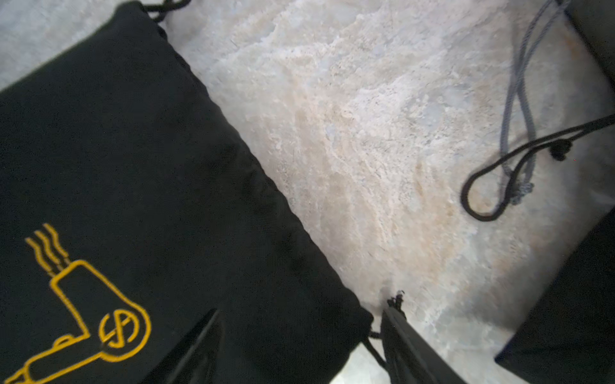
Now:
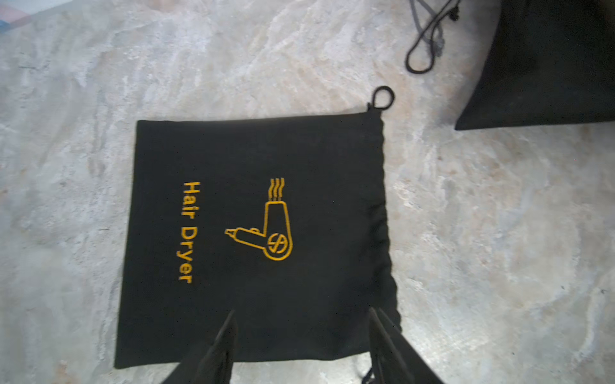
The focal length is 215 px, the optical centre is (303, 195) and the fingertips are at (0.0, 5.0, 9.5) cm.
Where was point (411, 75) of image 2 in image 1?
[463, 212]
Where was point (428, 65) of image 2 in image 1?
[492, 210]
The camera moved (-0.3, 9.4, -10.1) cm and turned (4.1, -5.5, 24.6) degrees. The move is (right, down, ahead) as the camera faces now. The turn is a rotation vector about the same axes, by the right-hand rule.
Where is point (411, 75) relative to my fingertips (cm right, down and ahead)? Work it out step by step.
Same point in image 1: (463, 212)
Lens distortion: small
Without the rotation = (463, 212) rotated by (-4.1, 5.5, -24.6) degrees = (492, 151)
Disparity in x = 492 − 411 = 81 px
Pixels from centre = 492 − 303 = 189 px
Depth = (focal length × move right − pixels from centre × move ahead) / disparity = (215 × (-0.3) − 189 × (-10.1)) / 81 = (-64.5 − (-1908.9)) / 81 = 1844.4 / 81 = 22.8 cm
Right of the camera ≈ 11.5 cm
Down from the camera ≈ -12.0 cm
Offset = (right, down, depth) − fingertips = (11.5, -12.0, 22.8) − (0.0, 5.0, 9.5) = (11.5, -17.0, 13.3) cm
Between the fingers? no
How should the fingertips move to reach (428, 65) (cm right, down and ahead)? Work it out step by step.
Same point in image 1: (492, 210)
Lens distortion: small
Without the rotation = (492, 210) rotated by (-4.1, 5.5, -24.6) degrees = (521, 135)
Disparity in x = 521 − 428 = 93 px
Pixels from centre = 521 − 303 = 218 px
Depth = (focal length × move right − pixels from centre × move ahead) / disparity = (215 × (-0.3) − 218 × (-10.1)) / 93 = (-64.5 − (-2201.8)) / 93 = 2137.3 / 93 = 23.0 cm
Right of the camera ≈ 13.5 cm
Down from the camera ≈ -13.0 cm
Offset = (right, down, depth) − fingertips = (13.5, -13.0, 23.0) − (0.0, 5.0, 9.5) = (13.5, -18.0, 13.5) cm
Between the fingers? no
